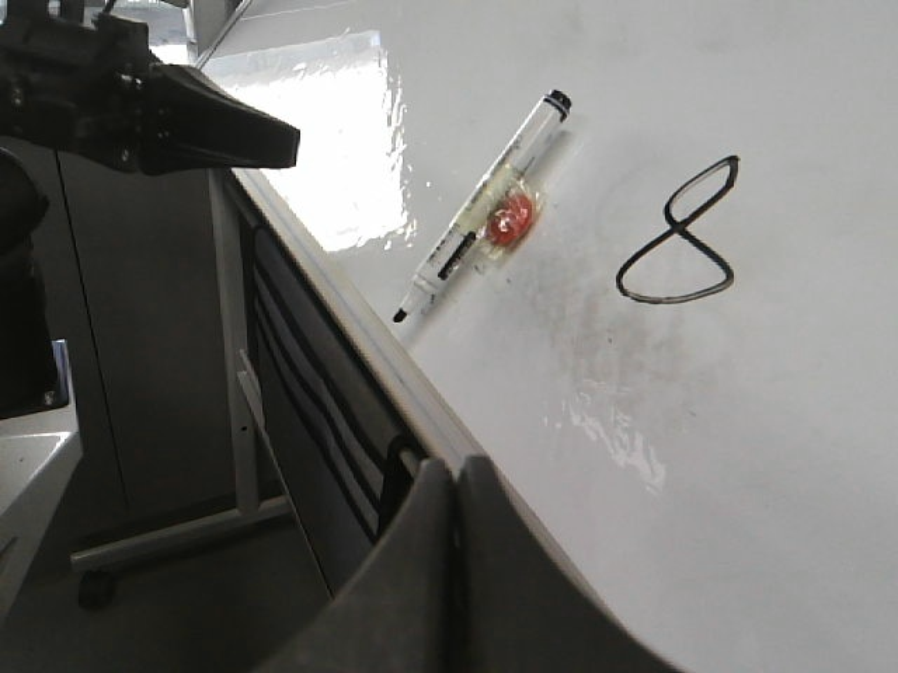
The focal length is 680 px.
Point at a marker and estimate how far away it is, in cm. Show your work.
Position in the image: (535, 136)
Edges: (397, 321), (565, 95)
Size in the image = √((565 − 397)² + (321 − 95)²) = 282 px
True size ≈ 14.3 cm
Depth = focal length × true size / size in the image = 680 × 14.3 / 282 = 34.5 cm
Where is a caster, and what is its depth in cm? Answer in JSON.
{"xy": [98, 582], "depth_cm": 123.3}
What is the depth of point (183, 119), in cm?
34.3
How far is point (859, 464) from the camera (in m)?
0.208
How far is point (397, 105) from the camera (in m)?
0.498
